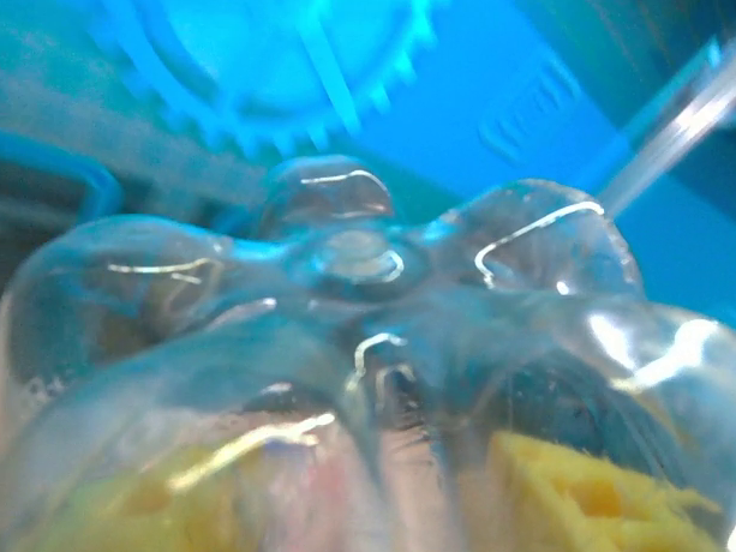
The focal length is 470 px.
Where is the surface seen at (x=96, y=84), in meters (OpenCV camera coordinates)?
(-0.198, -0.140, 0.337)

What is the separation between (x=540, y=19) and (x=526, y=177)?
217 millimetres

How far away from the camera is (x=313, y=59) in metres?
0.398

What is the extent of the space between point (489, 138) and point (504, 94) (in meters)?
0.055

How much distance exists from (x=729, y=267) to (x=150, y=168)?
71.7 cm

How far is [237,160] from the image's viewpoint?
0.433 metres

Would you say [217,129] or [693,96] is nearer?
[217,129]

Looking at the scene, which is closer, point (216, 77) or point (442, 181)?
point (216, 77)

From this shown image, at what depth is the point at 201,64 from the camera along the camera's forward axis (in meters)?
0.360

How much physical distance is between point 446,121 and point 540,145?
6.83 inches

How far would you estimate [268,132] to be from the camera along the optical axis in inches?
16.85

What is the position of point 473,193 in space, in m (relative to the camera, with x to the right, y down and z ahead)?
(0.140, -0.109, 0.621)

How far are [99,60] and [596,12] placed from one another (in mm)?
484

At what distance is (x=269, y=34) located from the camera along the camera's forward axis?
0.368 meters

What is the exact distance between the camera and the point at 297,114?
42.8 centimetres

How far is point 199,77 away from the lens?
36.6 cm

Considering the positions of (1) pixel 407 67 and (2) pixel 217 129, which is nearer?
(2) pixel 217 129

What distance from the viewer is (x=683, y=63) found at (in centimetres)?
62.8

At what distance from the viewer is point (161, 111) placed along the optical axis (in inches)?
14.63

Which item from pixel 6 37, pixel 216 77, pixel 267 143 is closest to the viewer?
pixel 6 37

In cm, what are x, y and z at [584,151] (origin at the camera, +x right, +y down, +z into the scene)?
(30.8, -17.7, 66.8)

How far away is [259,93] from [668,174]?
2.038 ft

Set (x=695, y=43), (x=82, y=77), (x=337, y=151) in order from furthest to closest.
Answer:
1. (x=695, y=43)
2. (x=337, y=151)
3. (x=82, y=77)
